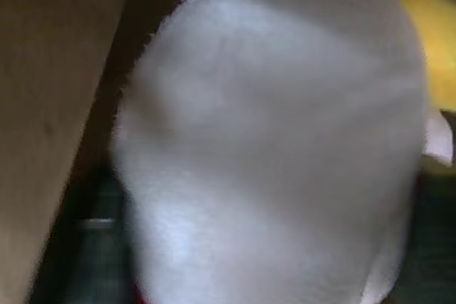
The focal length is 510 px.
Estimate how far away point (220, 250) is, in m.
0.066
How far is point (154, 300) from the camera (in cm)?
6.6
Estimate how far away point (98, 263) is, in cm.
6.2
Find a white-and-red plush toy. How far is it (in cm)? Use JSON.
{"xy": [273, 173], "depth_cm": 6.9}
